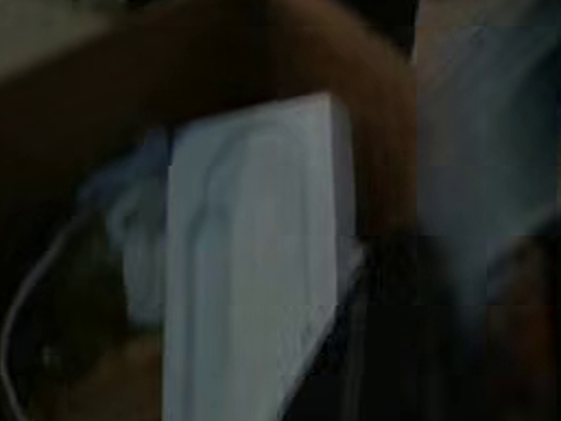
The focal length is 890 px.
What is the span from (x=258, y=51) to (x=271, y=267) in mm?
135

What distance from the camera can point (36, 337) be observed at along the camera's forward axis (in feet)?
1.620

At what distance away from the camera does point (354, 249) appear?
457mm

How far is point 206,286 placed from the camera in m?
0.475

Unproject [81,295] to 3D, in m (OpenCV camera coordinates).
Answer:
(-0.103, 0.043, 0.498)

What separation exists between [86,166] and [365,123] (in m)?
0.152

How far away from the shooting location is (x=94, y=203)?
504mm

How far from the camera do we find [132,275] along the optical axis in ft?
1.634

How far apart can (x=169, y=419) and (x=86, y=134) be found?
0.152m

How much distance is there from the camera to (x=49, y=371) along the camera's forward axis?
492 mm

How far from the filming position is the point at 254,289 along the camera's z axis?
46.1cm

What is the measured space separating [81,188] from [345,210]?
149 mm

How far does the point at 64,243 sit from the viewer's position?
50.0 centimetres

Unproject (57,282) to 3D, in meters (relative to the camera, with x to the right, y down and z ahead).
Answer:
(-0.115, 0.036, 0.495)

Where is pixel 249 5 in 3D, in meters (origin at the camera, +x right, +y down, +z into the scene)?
(-0.017, -0.115, 0.498)

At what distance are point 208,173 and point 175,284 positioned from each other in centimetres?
6.1

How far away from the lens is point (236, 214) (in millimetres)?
476
